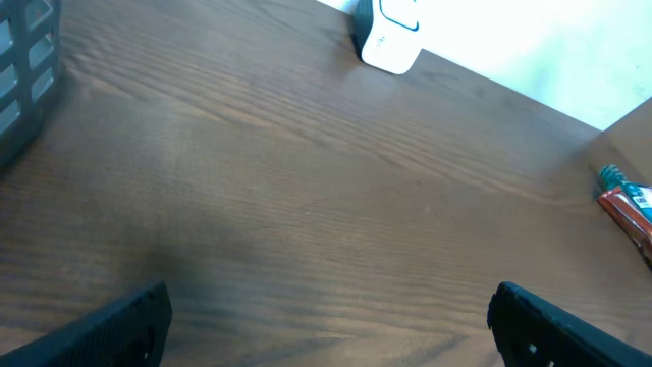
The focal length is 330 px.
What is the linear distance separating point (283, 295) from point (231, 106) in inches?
7.20

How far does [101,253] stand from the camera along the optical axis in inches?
7.56

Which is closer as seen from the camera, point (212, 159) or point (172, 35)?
point (212, 159)

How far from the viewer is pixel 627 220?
0.549 m

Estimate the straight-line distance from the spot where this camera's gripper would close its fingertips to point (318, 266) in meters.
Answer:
0.160

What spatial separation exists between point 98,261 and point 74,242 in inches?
0.70

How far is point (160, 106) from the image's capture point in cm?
27.5

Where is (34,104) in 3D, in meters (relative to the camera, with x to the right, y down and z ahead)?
(-0.173, -0.047, 0.193)

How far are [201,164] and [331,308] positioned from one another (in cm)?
14.8

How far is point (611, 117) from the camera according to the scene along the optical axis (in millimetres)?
845

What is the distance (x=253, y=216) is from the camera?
253 millimetres

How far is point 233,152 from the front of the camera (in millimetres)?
281

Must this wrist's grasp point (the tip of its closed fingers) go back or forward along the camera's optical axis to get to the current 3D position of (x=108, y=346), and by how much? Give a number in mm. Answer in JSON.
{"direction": "back", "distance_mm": 22}

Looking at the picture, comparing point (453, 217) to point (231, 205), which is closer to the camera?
point (231, 205)

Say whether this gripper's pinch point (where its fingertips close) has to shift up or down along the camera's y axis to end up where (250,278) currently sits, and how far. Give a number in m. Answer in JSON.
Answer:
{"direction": "down", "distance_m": 0.030}

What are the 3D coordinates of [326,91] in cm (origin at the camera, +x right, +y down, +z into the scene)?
(-0.2, -11.2, 40.1)

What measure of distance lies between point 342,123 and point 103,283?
0.270 metres

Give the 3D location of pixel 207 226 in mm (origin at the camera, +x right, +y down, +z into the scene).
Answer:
(-85, 30, 231)

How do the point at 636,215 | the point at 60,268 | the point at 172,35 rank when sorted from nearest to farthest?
1. the point at 60,268
2. the point at 172,35
3. the point at 636,215

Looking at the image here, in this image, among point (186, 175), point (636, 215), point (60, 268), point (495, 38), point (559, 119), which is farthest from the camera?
point (559, 119)

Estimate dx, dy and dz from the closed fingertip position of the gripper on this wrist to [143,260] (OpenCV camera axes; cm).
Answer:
(-11.2, 1.3, 10.5)

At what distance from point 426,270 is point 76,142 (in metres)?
0.293

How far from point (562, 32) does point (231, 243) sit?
2.478 feet

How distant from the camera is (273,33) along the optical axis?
427mm

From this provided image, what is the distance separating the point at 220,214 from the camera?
242mm

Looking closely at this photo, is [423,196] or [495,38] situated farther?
[495,38]

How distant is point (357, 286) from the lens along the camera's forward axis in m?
0.257
